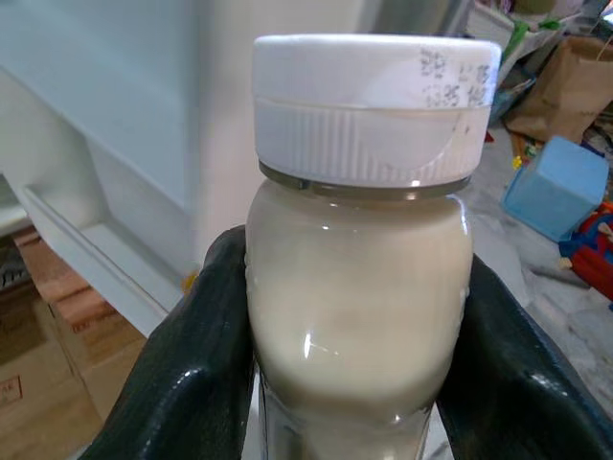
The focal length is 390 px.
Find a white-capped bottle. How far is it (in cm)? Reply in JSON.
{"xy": [371, 122], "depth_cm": 5.6}
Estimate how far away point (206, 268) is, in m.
0.072
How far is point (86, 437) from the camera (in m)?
0.732
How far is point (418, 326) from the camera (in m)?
0.060
